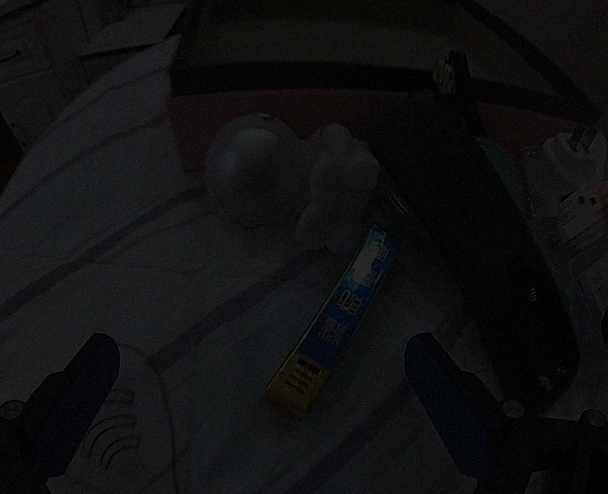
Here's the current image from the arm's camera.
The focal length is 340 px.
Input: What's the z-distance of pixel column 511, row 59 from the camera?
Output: roughly 24.5 cm
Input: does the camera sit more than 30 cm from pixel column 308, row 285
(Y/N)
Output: N
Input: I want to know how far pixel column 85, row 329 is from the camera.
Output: roughly 11.6 cm
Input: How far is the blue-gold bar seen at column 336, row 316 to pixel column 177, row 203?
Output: roughly 9.2 cm
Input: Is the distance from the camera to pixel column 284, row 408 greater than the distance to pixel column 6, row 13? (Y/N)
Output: N
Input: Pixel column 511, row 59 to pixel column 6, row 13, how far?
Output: roughly 110.5 cm
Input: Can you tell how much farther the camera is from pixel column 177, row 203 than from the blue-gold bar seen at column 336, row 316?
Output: roughly 4.0 cm
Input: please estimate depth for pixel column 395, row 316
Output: roughly 13.6 cm
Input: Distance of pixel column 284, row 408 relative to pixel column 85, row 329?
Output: roughly 8.5 cm
